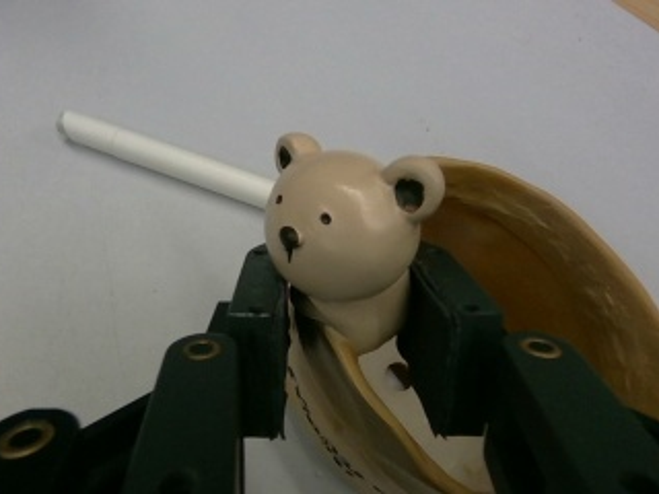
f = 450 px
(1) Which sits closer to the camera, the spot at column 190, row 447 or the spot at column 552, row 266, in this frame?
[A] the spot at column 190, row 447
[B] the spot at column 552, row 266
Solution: A
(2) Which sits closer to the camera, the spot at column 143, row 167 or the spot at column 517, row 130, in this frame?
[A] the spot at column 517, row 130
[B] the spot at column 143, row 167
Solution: B
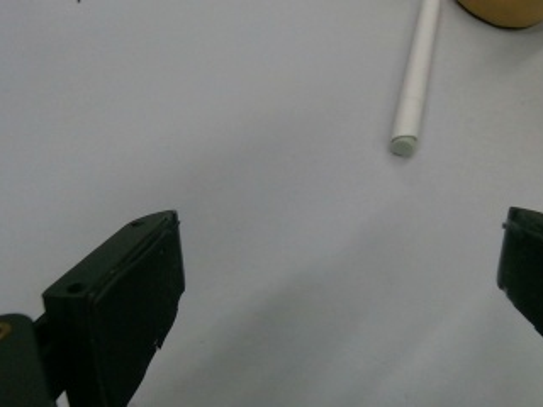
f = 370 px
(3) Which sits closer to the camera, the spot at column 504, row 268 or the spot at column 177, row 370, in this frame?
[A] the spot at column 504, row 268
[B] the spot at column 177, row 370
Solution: A
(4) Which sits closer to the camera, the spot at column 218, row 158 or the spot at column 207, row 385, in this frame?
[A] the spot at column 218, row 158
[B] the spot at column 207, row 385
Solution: B
